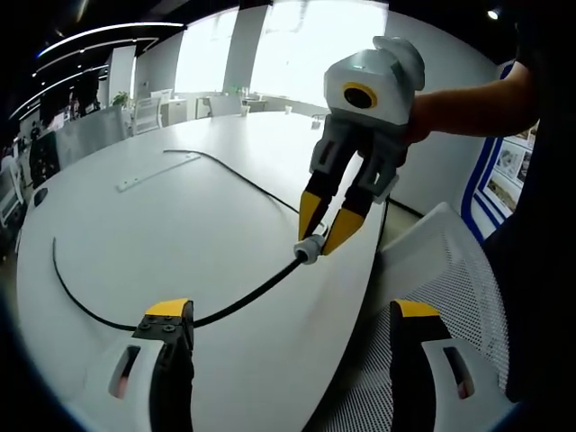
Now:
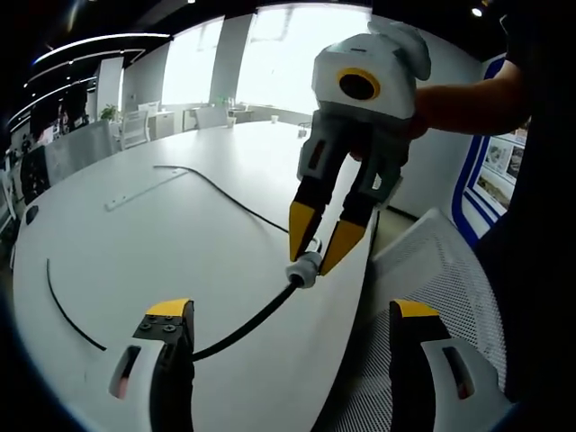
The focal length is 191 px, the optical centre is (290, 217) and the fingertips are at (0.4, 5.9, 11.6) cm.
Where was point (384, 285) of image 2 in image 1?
[391, 277]
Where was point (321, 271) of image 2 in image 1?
[323, 251]
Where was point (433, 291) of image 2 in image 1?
[439, 284]
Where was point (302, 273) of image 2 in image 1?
[307, 250]
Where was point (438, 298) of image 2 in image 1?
[444, 291]
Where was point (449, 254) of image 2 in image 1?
[456, 249]
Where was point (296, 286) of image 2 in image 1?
[300, 262]
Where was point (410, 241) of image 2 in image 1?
[418, 235]
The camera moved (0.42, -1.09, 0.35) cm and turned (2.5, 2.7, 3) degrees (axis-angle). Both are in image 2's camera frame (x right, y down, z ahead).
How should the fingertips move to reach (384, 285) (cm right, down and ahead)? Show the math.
Same point in image 1: (391, 277)
Lens distortion: too large to triangulate
Estimated depth ~ 29.2 cm
Right of the camera ~ 16.6 cm
Down from the camera ~ 12.0 cm
From the fingertips = (right, down, depth) - fingertips = (16.6, 12.0, 29.2) - (0.4, 5.9, 11.6) = (16.2, 6.1, 17.6) cm
Would closing now pinch that exact spot? no
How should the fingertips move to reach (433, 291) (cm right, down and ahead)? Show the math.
Same point in image 1: (439, 284)
Lens distortion: too large to triangulate
Estimated depth ~ 19.8 cm
Right of the camera ~ 20.1 cm
Down from the camera ~ 10.4 cm
From the fingertips = (right, down, depth) - fingertips = (20.1, 10.4, 19.8) - (0.4, 5.9, 11.6) = (19.7, 4.5, 8.2) cm
Would closing now pinch that exact spot? no
